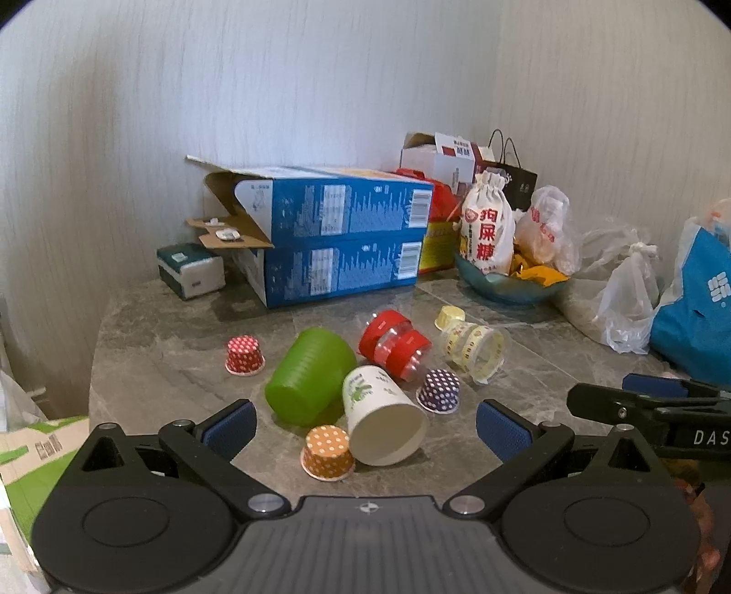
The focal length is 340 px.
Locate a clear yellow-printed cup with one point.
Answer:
[475,350]

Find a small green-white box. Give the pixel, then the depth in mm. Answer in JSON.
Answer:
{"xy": [192, 272], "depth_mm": 524}

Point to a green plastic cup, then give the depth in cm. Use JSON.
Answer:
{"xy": [310, 375], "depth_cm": 31.8}

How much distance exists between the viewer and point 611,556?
0.115 feet

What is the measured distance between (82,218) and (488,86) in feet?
3.995

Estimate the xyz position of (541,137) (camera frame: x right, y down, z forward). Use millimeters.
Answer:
(558, -586, 860)

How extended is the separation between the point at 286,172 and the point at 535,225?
1.539ft

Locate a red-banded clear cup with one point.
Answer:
(395, 345)

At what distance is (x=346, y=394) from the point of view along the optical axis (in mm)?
321

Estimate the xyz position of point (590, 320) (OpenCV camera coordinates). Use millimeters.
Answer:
(416, -4, 531)

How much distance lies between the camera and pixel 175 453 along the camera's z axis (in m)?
0.073

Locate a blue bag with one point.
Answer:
(699, 302)

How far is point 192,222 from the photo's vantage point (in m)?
0.582

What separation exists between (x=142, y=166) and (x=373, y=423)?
24.52 inches

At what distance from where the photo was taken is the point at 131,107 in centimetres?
42.9

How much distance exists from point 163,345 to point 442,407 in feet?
1.237

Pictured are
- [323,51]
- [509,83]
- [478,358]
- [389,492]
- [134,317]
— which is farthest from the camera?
[509,83]

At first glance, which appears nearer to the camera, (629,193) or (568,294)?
(568,294)

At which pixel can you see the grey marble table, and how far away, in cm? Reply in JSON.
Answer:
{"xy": [182, 357], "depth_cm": 40.3}

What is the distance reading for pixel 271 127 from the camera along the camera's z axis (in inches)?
24.52

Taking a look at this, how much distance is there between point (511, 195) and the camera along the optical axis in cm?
91.5

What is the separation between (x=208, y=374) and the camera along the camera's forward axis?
0.382m

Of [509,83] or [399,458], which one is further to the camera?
[509,83]
